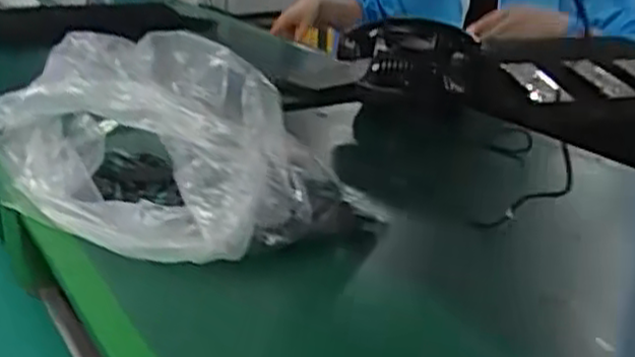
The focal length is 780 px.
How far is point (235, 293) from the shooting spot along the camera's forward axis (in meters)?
0.584

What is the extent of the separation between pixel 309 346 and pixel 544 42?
0.574 m

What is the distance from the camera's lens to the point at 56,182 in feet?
1.961

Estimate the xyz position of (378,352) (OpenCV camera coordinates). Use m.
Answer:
(0.048, 0.137, 0.616)

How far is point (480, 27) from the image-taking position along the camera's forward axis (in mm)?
1110

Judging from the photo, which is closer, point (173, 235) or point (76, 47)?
point (173, 235)

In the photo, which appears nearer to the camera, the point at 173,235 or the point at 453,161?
the point at 173,235

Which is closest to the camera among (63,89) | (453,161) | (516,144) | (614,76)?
(63,89)

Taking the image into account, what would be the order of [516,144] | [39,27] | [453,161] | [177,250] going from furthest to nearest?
1. [39,27]
2. [453,161]
3. [516,144]
4. [177,250]

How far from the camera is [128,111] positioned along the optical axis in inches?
20.78

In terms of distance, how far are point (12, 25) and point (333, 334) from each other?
4.053ft

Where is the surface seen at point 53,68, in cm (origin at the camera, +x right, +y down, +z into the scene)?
(-20.0, -8.3, 59.4)

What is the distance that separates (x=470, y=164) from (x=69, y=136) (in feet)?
1.288

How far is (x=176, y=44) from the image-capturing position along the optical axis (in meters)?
0.572

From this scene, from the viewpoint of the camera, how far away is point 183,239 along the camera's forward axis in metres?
0.497

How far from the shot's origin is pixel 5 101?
579 millimetres

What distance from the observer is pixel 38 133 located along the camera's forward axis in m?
0.622

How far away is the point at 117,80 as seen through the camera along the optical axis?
1.775 ft

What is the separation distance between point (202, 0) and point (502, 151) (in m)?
2.023

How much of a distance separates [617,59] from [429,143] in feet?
0.911

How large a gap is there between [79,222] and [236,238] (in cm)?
11.5

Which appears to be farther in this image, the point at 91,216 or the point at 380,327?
the point at 380,327

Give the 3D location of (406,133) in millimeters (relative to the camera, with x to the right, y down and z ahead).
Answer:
(97, -49, 850)
